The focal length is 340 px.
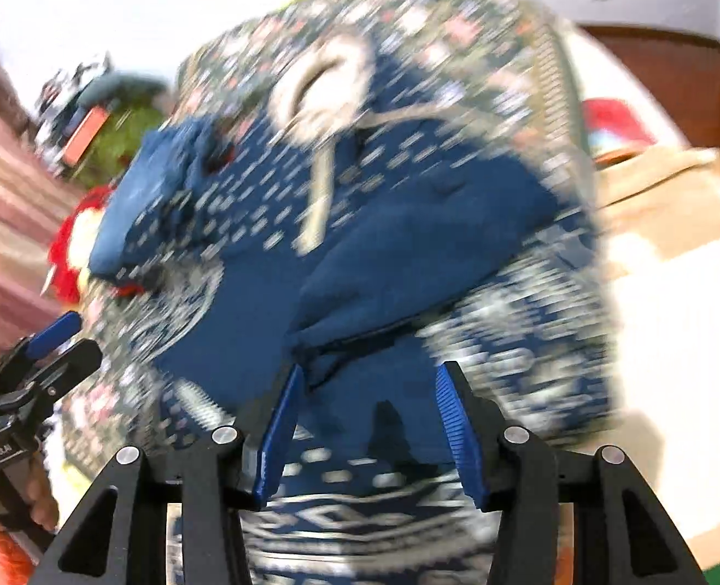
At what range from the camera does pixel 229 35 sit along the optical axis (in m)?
0.541

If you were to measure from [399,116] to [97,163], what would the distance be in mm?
1672

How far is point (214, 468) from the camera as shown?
0.213 ft

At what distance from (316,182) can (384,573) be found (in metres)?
0.293

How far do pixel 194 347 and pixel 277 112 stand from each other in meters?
0.274

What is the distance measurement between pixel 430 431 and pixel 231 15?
5.354ft

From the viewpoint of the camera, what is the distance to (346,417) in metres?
0.184

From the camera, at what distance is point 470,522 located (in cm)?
12.2

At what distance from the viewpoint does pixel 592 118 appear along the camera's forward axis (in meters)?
0.260

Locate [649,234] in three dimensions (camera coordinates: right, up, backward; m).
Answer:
(0.202, 0.040, -0.167)

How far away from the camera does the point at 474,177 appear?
22.4 centimetres

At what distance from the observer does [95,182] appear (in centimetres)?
129.9

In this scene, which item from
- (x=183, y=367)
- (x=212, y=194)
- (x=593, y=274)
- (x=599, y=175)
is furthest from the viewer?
(x=212, y=194)

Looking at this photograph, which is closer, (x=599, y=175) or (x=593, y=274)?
(x=593, y=274)

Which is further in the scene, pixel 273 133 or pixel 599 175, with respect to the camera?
pixel 273 133

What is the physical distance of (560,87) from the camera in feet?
0.889

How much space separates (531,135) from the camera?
0.792ft

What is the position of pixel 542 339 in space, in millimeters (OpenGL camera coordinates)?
(99, -26, -163)

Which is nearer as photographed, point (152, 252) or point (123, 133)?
point (152, 252)

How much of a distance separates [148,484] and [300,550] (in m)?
0.102

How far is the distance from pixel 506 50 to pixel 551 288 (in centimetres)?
36.7

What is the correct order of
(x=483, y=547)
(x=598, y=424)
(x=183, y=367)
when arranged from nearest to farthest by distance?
(x=483, y=547) → (x=598, y=424) → (x=183, y=367)

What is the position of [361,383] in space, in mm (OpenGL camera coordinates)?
(1, -54, -193)
